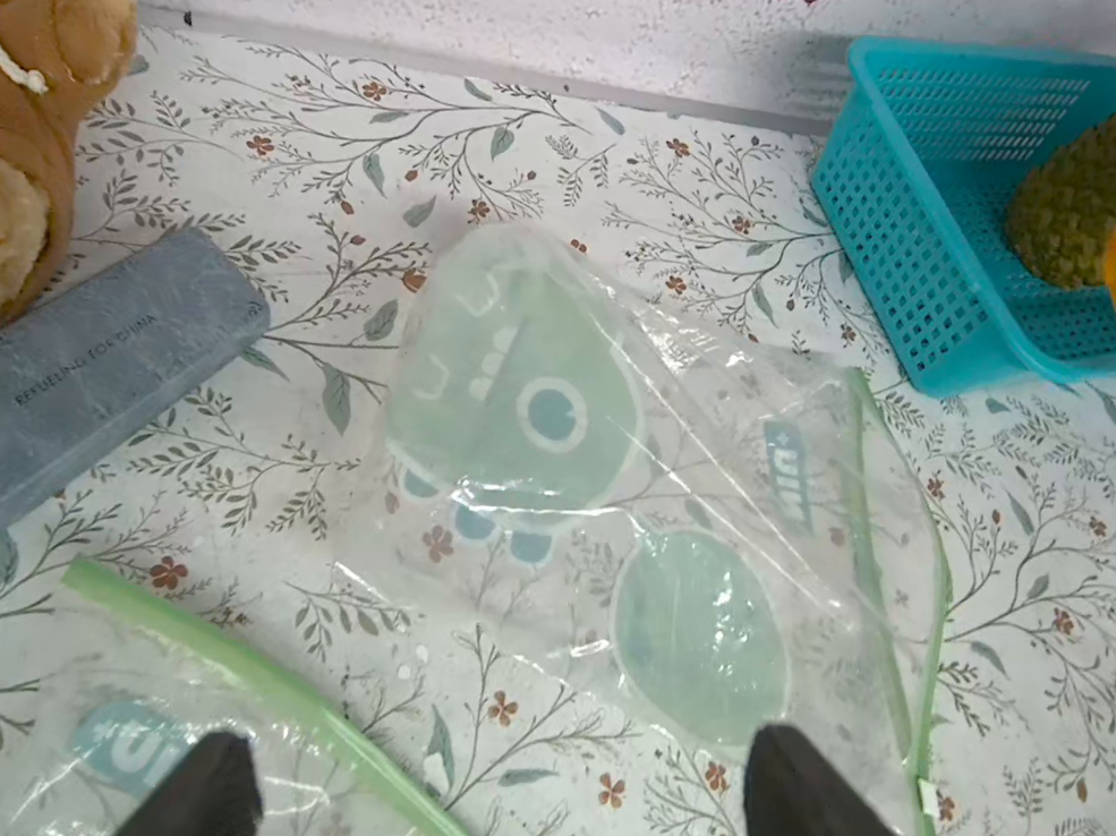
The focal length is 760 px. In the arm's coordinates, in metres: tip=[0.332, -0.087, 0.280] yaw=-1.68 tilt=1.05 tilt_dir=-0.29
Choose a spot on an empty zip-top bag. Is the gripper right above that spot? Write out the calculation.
Empty zip-top bag: at (127, 742)
Going straight down, the gripper lands at: (331, 817)
Error right in the image ~ -0.085 m
Error up in the image ~ 0.025 m
Image right, in the arm's axes = (cos(yaw), sin(yaw)) = (cos(-1.68), sin(-1.68)) = (-0.109, -0.994)
Image up, in the arm's axes = (-sin(yaw), cos(yaw)) = (0.994, -0.109)
Move = error right * image right + error up * image up = -0.085 * (-0.109, -0.994) + 0.025 * (0.994, -0.109) = (0.034, 0.082) m
Goal = tip + move = (0.332, -0.087) + (0.034, 0.082) = (0.366, -0.005) m
Distance to move = sqrt(0.034**2 + 0.082**2) = 0.089 m
Lined up (within 0.02 m)? 0.089 >= 0.02, so no
